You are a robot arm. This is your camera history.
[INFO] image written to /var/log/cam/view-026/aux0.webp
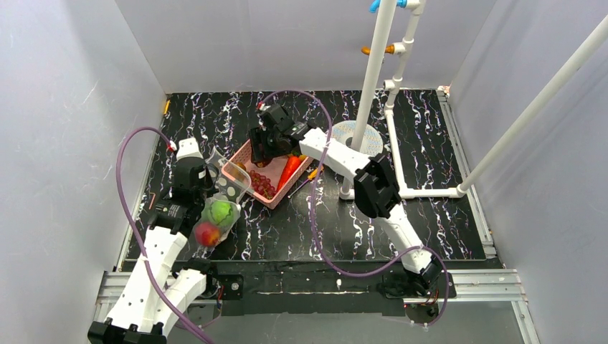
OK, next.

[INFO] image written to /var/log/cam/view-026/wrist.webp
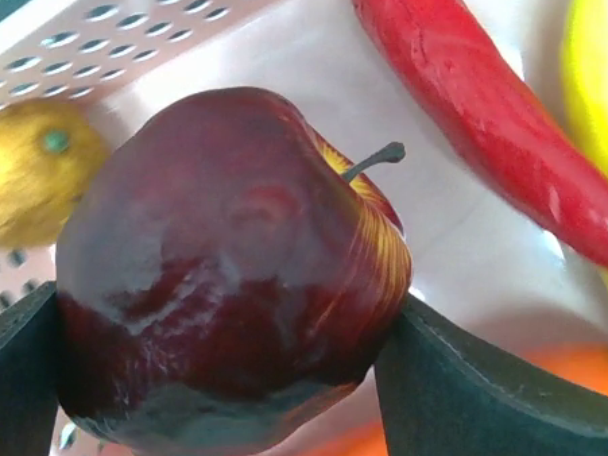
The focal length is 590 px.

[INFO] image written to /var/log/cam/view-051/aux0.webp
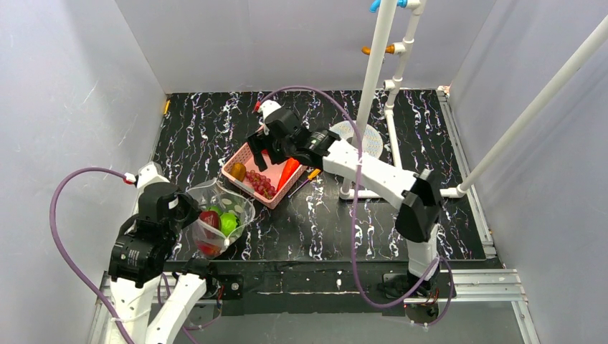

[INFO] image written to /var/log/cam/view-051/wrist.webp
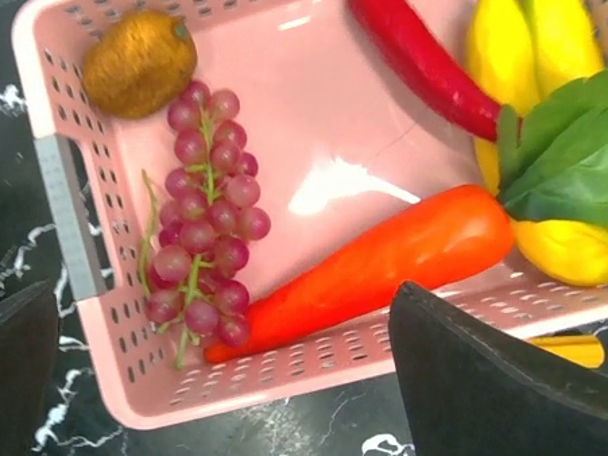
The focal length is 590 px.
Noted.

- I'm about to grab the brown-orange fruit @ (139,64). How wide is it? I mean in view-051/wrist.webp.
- Around 2.5 in, I'd say.
